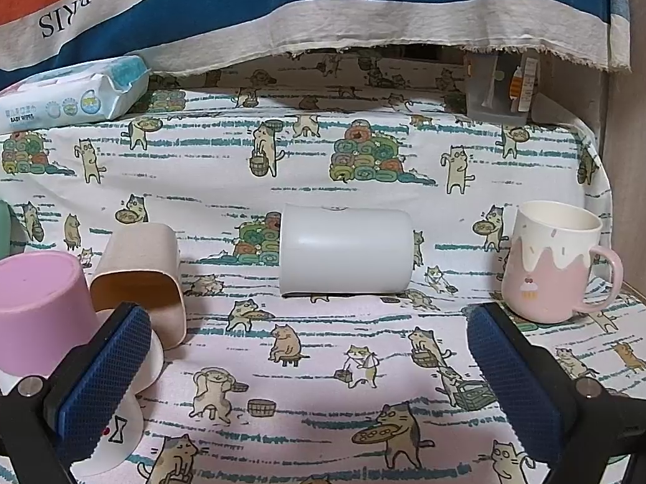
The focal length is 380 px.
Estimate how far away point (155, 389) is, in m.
0.211
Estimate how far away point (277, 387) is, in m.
0.223
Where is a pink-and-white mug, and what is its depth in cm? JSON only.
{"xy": [553, 239], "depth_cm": 25.3}
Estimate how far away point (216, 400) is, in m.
0.207
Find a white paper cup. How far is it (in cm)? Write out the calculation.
Pixel: (346, 251)
Opposite edges: (279, 249), (413, 249)
Span in the image = 413 - 279 = 134 px
Real span ≈ 10.9 cm
Depth = focal length · real span / span in the image = 380 · 10.9 / 134 = 30.9 cm
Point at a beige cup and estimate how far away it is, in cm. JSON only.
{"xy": [139, 264], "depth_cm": 24.1}
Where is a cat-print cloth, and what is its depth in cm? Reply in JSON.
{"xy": [315, 436], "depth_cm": 18.4}
